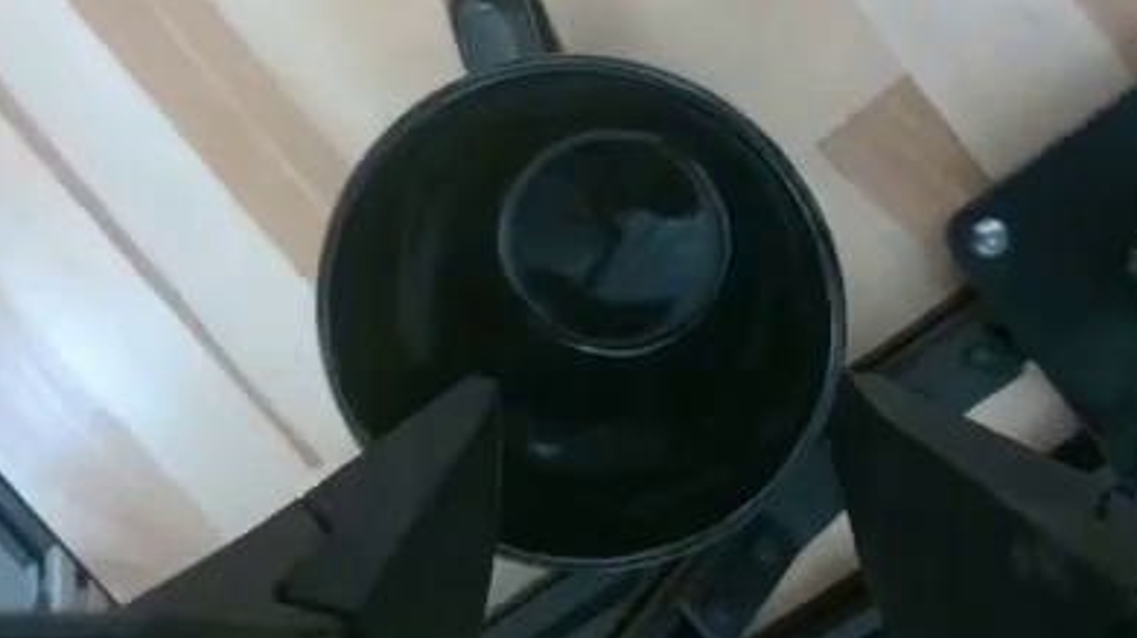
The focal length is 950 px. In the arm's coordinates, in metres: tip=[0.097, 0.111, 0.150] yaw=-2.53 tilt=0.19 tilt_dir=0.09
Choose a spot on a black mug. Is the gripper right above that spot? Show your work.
Black mug: pixel (578, 251)
Going straight down, the gripper lands at: (709, 177)
Gap right in the image ≈ -0.035 m
Gap up in the image ≈ -0.023 m
Image right, in the arm's axes = (cos(yaw), sin(yaw)) = (cos(-2.53), sin(-2.53)) = (-0.819, -0.574)
Image up, in the arm's axes = (-sin(yaw), cos(yaw)) = (0.574, -0.819)
Move = gap right × image right + gap up × image up = -0.035 × (-0.819, -0.574) + (-0.023) × (0.574, -0.819) = (0.015, 0.039) m
Goal = tip + move = (0.097, 0.111) + (0.015, 0.039) = (0.112, 0.150) m
Length of the move = √(0.015² + 0.039²) = 0.042 m
Lined up (within 0.02 m)? 0.042 ≥ 0.02, so no
